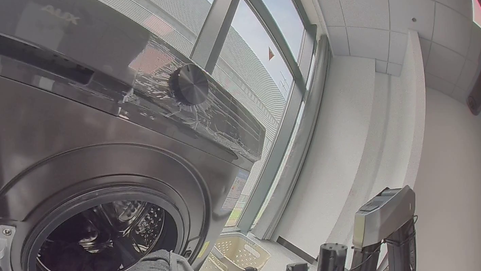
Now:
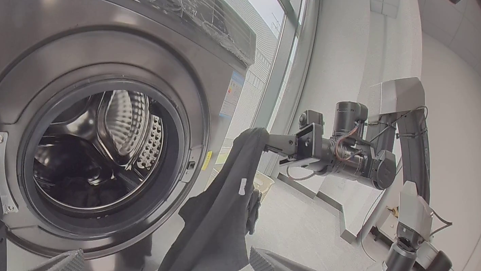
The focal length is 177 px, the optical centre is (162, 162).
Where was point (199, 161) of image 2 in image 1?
[196, 250]
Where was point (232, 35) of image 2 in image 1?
[242, 138]
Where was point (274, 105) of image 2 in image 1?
[277, 170]
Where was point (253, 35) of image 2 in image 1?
[262, 130]
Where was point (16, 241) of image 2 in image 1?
out of view
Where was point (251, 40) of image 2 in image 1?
[261, 136]
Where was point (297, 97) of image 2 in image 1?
[300, 163]
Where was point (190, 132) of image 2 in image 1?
[190, 228]
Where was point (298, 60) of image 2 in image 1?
[304, 126]
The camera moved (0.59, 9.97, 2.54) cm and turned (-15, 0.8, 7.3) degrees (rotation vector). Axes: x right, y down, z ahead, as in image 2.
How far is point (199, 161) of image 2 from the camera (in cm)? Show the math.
In image 1: (196, 250)
Lens distortion: too large to triangulate
Depth by eye ≈ 44.4 cm
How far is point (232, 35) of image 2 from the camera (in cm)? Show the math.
In image 1: (242, 138)
Lens distortion: too large to triangulate
Depth by eye ≈ 29.9 cm
